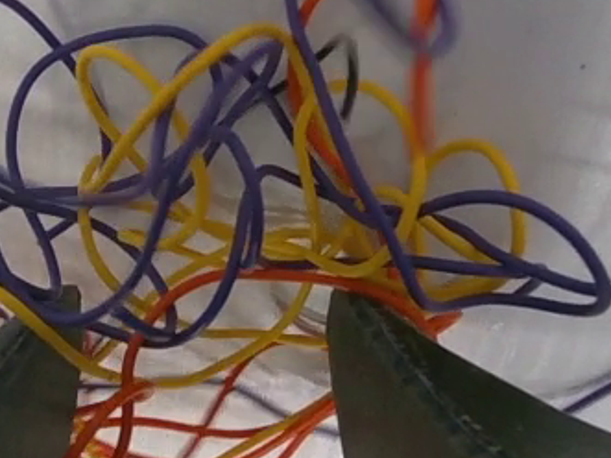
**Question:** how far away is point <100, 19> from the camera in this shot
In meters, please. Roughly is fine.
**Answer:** 0.13

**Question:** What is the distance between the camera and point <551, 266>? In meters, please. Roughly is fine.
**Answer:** 0.14

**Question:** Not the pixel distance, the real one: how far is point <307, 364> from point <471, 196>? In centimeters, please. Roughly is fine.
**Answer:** 6

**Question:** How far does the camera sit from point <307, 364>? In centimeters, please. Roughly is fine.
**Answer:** 17

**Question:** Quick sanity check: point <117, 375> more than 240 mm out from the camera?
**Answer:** No.

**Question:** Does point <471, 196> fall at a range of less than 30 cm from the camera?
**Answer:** Yes.

